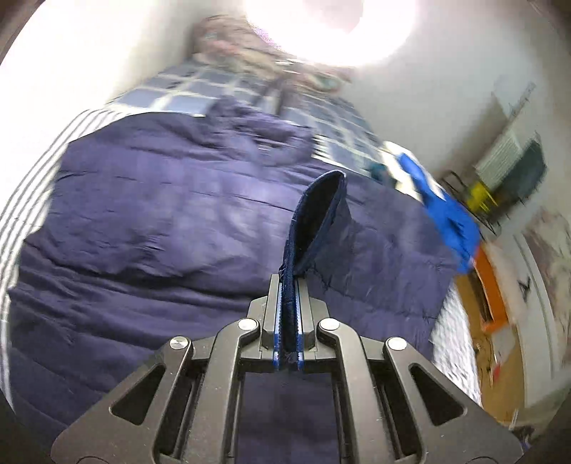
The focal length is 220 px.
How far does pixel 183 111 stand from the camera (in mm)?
425

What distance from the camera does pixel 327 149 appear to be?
0.599 m

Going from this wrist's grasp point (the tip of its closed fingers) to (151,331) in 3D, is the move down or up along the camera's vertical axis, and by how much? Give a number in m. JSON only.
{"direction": "down", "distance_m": 0.059}

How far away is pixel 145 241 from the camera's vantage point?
20.6 centimetres

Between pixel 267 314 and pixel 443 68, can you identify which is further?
pixel 443 68

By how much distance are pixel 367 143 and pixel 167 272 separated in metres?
0.866

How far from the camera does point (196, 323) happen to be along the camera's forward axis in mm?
181

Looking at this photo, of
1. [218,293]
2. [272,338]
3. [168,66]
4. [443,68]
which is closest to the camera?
[272,338]

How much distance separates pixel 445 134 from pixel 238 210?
2.148 meters

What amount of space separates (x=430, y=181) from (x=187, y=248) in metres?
0.573

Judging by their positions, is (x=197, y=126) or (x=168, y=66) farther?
(x=168, y=66)

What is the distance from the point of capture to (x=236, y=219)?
28.6 centimetres

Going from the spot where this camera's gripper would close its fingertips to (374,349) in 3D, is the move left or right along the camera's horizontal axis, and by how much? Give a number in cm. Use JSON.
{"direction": "right", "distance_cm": 3.2}

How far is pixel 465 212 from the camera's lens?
47.4cm

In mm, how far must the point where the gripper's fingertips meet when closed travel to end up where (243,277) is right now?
113

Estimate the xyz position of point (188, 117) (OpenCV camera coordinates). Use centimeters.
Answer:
(-18.2, -20.2, 34.4)

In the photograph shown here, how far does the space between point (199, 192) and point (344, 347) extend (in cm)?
27.5

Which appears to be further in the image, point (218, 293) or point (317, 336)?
point (218, 293)

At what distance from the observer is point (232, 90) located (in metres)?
0.616

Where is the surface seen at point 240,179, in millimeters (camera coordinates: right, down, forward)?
(-72, -73, 335)

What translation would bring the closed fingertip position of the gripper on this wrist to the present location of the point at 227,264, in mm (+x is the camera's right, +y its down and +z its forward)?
(-65, 7, 107)

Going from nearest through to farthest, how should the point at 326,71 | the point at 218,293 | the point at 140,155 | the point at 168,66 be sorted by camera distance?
the point at 218,293 < the point at 140,155 < the point at 168,66 < the point at 326,71

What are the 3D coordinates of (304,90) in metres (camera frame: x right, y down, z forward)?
(0.089, -0.650, 0.906)

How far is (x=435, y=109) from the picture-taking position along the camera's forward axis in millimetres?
1343

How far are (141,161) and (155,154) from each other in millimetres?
29

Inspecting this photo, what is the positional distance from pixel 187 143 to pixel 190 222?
164 millimetres

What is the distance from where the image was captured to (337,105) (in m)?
1.053
